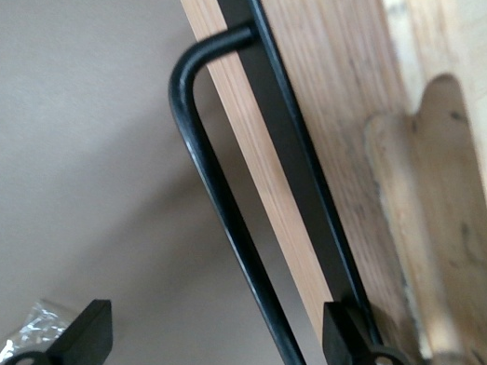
In the end effector frame, the vertical misalignment between the approach axis and the black bar handle at column 221, row 196 is 51 millimeters up.
The image puts the black bar handle at column 221, row 196 at a depth of 121 millimeters.
Seen from the wrist camera, the black bar handle at column 221, row 196 is offset from the fingertips by 5 millimeters right.
